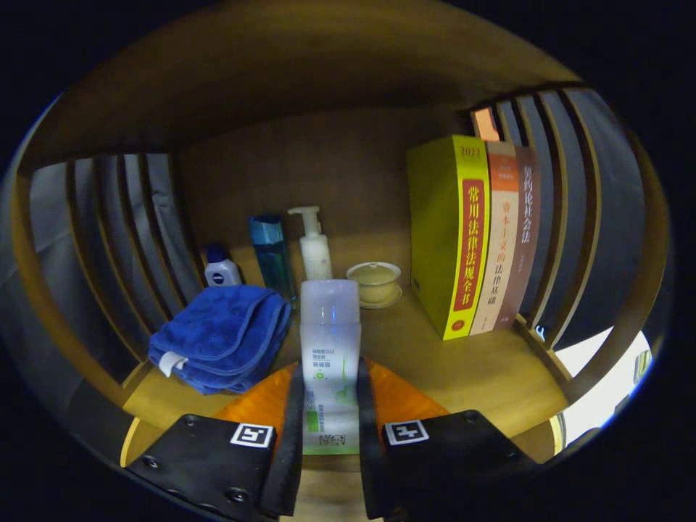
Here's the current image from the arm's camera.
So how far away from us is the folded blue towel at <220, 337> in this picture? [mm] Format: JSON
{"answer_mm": 233}

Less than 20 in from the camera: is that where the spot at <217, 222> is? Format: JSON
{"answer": true}

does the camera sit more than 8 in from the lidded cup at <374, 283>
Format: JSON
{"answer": true}

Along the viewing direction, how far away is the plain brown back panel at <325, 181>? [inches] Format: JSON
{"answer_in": 14.3}

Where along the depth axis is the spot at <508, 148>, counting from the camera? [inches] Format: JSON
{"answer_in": 7.1}

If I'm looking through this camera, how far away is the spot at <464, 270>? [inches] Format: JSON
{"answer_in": 9.7}

